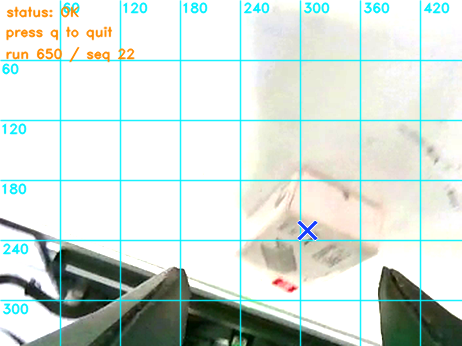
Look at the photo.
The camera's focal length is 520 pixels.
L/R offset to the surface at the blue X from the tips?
Right by 7 millimeters.
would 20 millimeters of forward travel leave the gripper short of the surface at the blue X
Nope.
